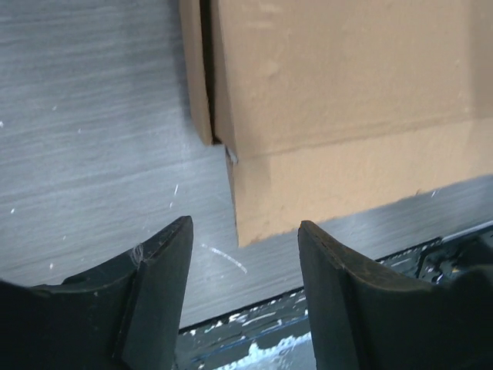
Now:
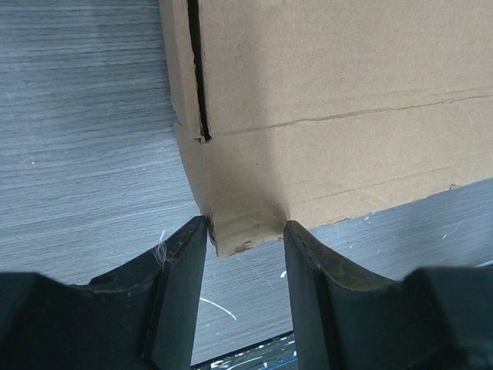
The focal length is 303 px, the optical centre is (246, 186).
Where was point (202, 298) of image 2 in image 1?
[214, 249]
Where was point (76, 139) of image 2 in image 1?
[108, 111]
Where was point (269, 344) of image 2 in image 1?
[280, 299]
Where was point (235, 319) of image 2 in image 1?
[245, 272]
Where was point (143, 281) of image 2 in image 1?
on the gripper
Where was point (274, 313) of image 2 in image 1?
[281, 267]
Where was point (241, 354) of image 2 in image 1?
[255, 308]
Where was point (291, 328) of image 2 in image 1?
[299, 285]
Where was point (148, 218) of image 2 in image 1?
[164, 174]
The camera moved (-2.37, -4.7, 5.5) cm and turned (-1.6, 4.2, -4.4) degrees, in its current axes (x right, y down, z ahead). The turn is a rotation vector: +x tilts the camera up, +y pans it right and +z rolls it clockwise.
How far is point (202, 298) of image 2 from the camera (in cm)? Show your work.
Same point in image 1: (214, 249)
Lens distortion: small
Corrected for the turn = (214, 249) rotated by (1.6, -4.2, 4.4) degrees = (187, 237)
Shift in y = 237 − 298 = -61 px
Pixels from centre = 237 − 186 = 51 px
Depth = (focal length × move down − pixels from centre × move ahead) / shift = (303 × (-4.7) − 51 × 5.5) / (-61) = (-1424.1 − 280.5) / (-61) = -1704.6 / (-61) = 27.9 cm
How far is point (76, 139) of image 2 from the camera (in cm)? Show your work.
Same point in image 1: (108, 111)
Lens distortion: small
Corrected for the turn = (108, 111) rotated by (1.6, -4.2, 4.4) degrees = (86, 87)
Shift in y = 87 − 139 = -52 px
Pixels from centre = 87 − 186 = -99 px
Depth = (focal length × move down − pixels from centre × move ahead) / shift = (303 × (-4.7) − (-99) × 5.5) / (-52) = (-1424.1 − (-544.5)) / (-52) = -879.6 / (-52) = 16.9 cm
